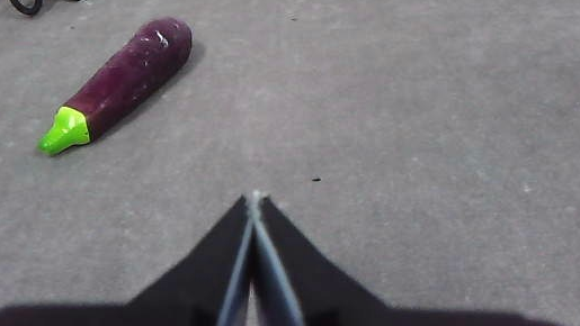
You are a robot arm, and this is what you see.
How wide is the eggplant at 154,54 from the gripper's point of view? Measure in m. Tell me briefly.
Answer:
The breadth of the eggplant at 154,54 is about 0.037m.
